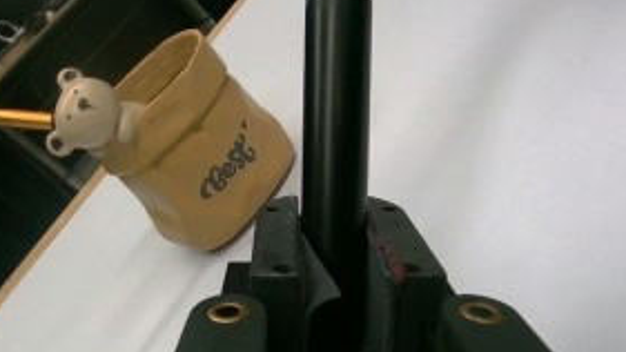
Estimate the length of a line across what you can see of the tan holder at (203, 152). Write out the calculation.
Physical size: about 7.3 cm
Edge pixels: (127, 187), (222, 58)
Apparent size = sqrt((222 - 127)^2 + (187 - 58)^2) = 160 px
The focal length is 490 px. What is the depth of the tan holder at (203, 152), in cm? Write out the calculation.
Depth = focal length * physical size / apparent size = 490 * 7.3 / 160 = 22.4 cm
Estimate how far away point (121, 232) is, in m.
0.333
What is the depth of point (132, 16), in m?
1.677
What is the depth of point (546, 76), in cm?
18.2
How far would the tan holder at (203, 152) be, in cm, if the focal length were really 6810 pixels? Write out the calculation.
Depth = focal length * physical size / apparent size = 6810 * 7.3 / 160 = 310.7 cm
